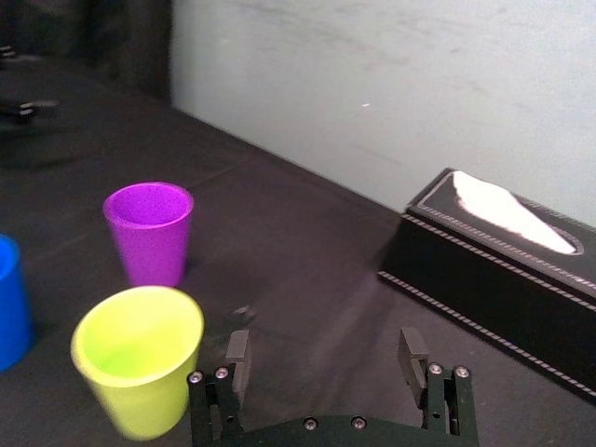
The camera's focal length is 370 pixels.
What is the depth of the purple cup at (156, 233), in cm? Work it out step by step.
Actual size ≈ 5.8 cm
Edge pixels: (113, 232), (189, 234)
Size in the image = sqrt((189 - 113)^2 + (234 - 232)^2) = 76 px
Distance = focal length * actual size / size in the image = 370 * 5.8 / 76 = 28.2 cm
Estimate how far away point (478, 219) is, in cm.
33.5
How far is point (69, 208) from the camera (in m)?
0.395
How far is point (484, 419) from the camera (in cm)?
28.1
